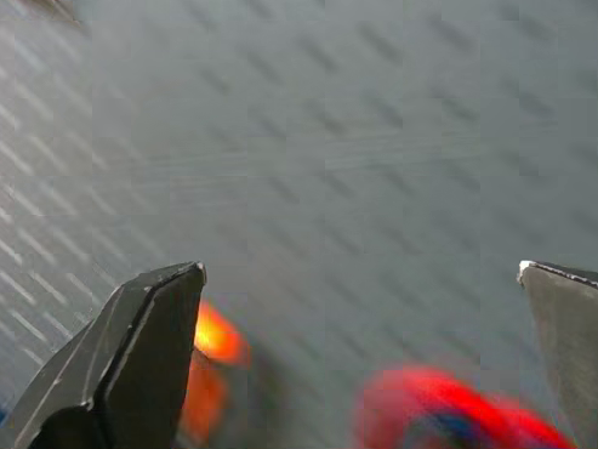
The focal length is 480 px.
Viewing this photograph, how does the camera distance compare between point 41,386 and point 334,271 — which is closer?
point 41,386

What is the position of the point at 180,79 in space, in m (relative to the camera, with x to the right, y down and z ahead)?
(-0.048, -0.059, 0.197)

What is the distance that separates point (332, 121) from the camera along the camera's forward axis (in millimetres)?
179

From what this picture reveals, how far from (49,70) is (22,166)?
51 millimetres

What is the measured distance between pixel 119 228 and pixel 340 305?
11.0 centimetres

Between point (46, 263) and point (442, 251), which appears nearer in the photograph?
point (442, 251)

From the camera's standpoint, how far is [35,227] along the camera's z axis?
24.7 centimetres

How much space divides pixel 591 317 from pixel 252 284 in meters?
0.149

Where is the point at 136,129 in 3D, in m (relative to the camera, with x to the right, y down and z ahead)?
(-0.069, -0.041, 0.211)

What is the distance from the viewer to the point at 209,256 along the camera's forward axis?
213mm

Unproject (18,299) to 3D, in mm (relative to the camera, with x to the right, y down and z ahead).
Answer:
(-151, 41, 265)

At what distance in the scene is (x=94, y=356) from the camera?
6.8cm

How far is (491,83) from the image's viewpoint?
0.156 meters

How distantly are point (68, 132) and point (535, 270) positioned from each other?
0.206 m

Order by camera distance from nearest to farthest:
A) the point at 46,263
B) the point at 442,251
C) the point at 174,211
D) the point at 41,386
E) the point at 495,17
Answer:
the point at 41,386 < the point at 495,17 < the point at 442,251 < the point at 174,211 < the point at 46,263

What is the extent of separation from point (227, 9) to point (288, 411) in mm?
173

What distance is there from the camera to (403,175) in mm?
175

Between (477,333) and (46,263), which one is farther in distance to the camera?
(46,263)

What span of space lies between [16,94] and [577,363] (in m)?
0.249

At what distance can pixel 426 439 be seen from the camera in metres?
0.196

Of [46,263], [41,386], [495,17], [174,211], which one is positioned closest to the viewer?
[41,386]

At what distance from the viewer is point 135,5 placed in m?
0.196

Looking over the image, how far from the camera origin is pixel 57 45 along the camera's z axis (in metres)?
0.214
